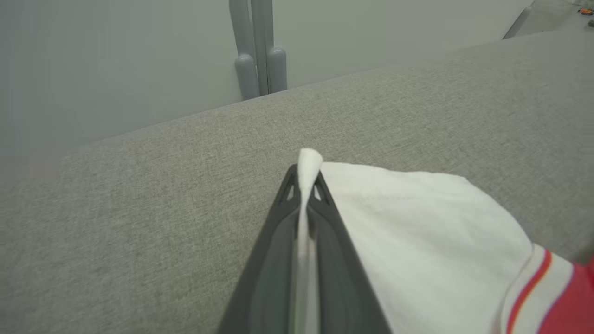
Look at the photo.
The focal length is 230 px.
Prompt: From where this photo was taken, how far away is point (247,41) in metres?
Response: 0.415 meters

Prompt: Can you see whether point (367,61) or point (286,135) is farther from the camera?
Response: point (367,61)

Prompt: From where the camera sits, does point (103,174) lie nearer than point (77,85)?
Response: yep

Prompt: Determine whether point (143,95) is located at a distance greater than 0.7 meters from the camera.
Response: nope

